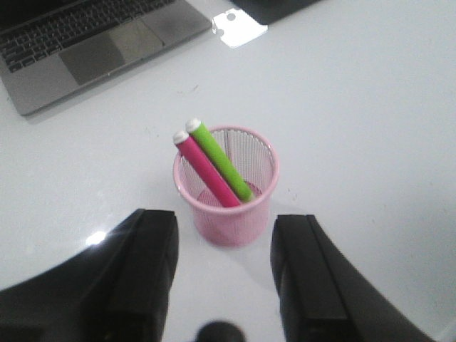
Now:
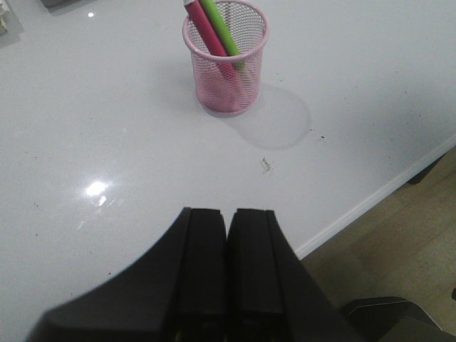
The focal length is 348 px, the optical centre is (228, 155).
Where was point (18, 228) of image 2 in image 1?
out of view
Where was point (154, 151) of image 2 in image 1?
hidden
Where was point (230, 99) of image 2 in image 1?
[235, 237]
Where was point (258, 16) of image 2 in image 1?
[265, 146]
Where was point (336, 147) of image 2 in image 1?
hidden
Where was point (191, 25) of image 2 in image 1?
[184, 161]
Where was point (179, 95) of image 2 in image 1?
hidden
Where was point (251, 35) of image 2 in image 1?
[257, 162]
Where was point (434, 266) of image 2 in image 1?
out of view
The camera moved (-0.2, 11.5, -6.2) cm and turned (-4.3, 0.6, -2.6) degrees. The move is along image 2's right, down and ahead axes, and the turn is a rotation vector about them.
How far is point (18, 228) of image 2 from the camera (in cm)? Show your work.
In image 1: out of view, so can't triangulate
Depth by eye: about 36.0 cm
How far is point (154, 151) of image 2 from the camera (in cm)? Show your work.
In image 1: hidden, so can't triangulate
Depth by eye: about 39.9 cm
